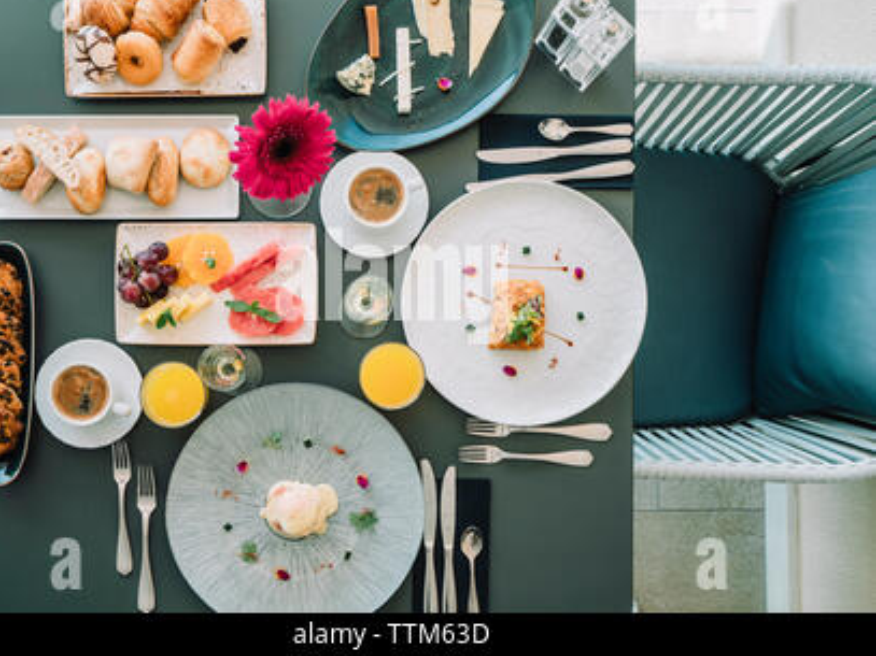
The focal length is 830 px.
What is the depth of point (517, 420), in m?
1.077
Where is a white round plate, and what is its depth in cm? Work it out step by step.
Position in the image: (295, 457)
Endpoints: (166, 510), (420, 497)
Size in pixels = sqrt((420 - 166)^2 + (510 - 497)^2) = 254 px
Real size: about 33.7 cm
Distance from the camera = focal length * real size / size in pixels = 830 * 33.7 / 254 = 110.1 cm
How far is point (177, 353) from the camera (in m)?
1.097
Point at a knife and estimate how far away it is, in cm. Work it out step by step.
Position in the image: (567, 175)
Endpoints: (465, 186), (633, 166)
Size in pixels = sqrt((633 - 465)^2 + (186 - 166)^2) = 169 px
Real size: about 22.0 cm
Distance from the camera = focal length * real size / size in pixels = 830 * 22.0 / 169 = 108.0 cm
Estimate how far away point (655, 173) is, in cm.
129.9
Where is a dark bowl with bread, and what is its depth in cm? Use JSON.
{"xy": [1, 362], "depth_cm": 107.2}
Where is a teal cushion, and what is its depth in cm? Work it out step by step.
Position in the image: (700, 284)
Endpoints: (694, 422), (704, 155)
Size in pixels = sqrt((704 - 694)^2 + (422 - 155)^2) = 267 px
Real size: about 41.9 cm
Distance from the camera = focal length * real size / size in pixels = 830 * 41.9 / 267 = 130.3 cm
